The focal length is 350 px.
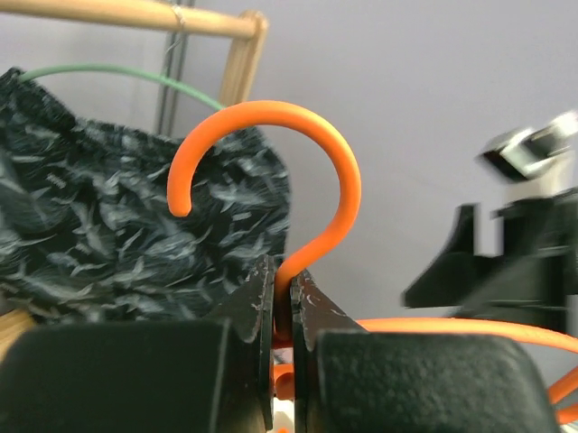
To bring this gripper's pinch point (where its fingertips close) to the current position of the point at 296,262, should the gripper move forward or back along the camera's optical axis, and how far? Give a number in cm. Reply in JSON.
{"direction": "back", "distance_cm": 3.0}

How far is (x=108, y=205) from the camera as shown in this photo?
1.590ft

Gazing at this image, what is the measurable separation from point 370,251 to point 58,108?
1.911ft

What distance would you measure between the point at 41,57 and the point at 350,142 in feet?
1.63

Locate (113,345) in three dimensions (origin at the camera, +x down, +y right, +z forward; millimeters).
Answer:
(12, -17, 33)

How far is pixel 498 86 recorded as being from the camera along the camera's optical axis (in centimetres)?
54.6

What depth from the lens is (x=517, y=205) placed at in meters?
0.30

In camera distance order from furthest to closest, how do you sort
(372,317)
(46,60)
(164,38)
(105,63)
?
(372,317), (164,38), (105,63), (46,60)

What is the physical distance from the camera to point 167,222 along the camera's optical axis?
0.53 meters

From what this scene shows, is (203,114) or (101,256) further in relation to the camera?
(203,114)

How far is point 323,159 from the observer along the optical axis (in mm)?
694

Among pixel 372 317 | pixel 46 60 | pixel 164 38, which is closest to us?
pixel 46 60

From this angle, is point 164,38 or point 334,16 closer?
point 334,16

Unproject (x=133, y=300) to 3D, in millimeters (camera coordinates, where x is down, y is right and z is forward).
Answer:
(140, -271, 604)

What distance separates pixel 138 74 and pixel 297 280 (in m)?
0.49

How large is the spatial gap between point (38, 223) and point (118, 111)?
0.856 ft

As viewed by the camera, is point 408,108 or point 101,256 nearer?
point 101,256

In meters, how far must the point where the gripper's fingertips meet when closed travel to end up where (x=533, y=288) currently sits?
0.19

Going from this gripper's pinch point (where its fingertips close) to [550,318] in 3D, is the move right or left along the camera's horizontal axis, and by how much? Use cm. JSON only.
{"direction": "right", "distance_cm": 17.8}

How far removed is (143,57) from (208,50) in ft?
0.40

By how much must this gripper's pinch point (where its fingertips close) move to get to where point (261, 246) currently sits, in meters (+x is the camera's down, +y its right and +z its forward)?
(0.024, -0.044, 0.413)

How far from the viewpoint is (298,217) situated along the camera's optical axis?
30.09 inches

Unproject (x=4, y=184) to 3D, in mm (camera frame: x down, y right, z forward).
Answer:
(-48, -387, 472)

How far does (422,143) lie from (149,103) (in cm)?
54.3

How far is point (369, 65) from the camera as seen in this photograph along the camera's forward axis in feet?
1.97

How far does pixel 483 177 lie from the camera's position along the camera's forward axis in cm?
60.5

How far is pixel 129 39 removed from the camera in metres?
0.60
